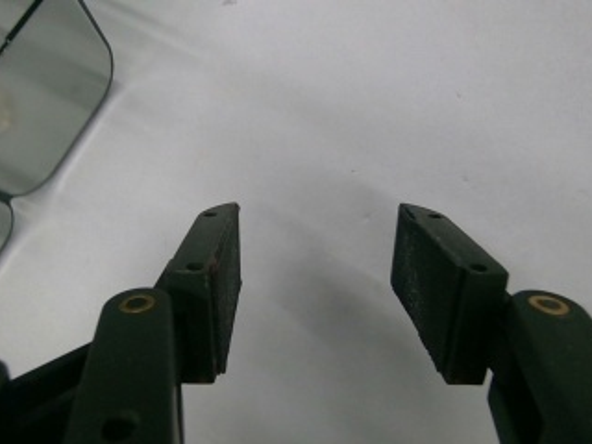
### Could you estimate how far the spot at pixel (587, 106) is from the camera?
146 mm

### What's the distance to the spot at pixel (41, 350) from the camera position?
122 mm

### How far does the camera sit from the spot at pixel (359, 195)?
136 mm

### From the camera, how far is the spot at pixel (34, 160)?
136 mm

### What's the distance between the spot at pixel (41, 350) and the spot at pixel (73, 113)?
81 mm

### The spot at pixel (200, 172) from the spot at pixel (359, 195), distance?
55 mm

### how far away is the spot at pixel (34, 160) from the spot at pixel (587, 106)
196 mm

